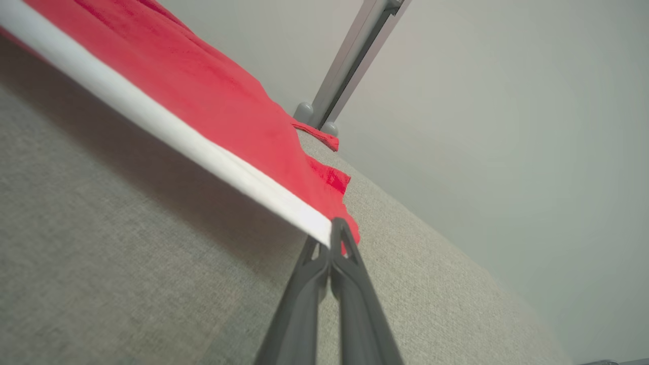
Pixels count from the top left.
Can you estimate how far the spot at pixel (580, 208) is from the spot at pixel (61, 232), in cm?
69.2 centimeters

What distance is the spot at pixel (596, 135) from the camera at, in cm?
39.1 centimeters

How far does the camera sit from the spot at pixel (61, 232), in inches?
4.1 inches

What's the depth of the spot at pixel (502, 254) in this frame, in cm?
57.1 centimeters

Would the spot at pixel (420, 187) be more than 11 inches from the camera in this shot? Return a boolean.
True

